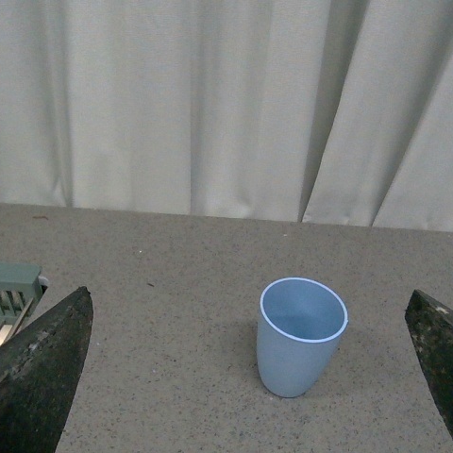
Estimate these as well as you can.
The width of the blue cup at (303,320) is 0.071 meters.
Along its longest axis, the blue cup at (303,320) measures 0.116 meters.
